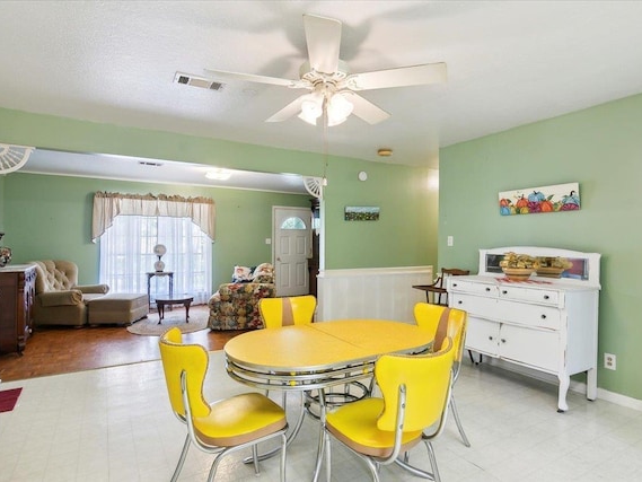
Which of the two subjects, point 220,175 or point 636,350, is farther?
point 220,175

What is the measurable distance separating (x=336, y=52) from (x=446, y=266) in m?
3.26

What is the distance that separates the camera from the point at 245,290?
17.4ft

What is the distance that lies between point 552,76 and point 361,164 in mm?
2709

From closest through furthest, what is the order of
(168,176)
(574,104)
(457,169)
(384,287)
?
(574,104) < (457,169) < (384,287) < (168,176)

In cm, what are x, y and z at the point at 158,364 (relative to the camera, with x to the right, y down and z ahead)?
(-168, 127, 380)

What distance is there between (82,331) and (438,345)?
511 cm

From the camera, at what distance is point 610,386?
9.77 ft

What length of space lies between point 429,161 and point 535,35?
10.5ft

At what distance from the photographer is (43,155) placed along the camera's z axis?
5.01 meters

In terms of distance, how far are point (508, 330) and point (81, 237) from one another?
6656mm

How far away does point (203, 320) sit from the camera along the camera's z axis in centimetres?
591

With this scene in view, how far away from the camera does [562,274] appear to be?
3181 mm

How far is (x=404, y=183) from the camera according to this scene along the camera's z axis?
543 cm

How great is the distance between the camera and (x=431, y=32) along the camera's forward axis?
6.61ft

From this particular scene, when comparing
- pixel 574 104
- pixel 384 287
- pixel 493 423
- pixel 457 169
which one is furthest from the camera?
pixel 384 287

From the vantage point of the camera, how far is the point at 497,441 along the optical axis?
2313 millimetres

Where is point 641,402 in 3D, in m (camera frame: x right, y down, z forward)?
(2.43, 1.22, 2.80)

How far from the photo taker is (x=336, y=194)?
484 centimetres

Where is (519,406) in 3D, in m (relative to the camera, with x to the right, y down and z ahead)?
(1.52, 1.27, 2.82)

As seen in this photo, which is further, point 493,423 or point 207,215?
point 207,215

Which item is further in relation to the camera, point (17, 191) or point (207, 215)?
point (207, 215)

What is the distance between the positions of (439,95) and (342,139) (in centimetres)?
143
